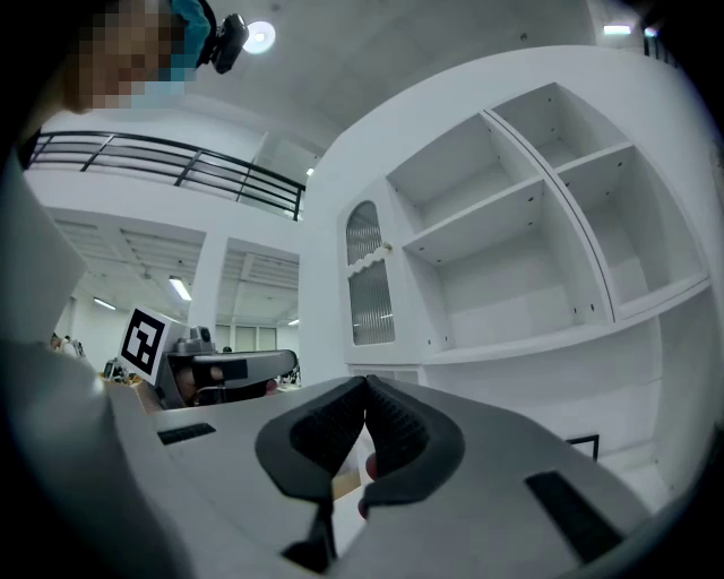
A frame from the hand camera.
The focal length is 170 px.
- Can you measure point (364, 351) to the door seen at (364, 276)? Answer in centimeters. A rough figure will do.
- 25 cm
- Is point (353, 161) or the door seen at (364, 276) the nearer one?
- the door seen at (364, 276)
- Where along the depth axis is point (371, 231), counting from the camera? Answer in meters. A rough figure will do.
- 0.59 m
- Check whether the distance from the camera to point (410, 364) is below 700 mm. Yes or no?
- yes
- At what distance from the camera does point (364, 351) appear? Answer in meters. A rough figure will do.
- 0.52 m
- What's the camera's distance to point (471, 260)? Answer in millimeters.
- 543 mm
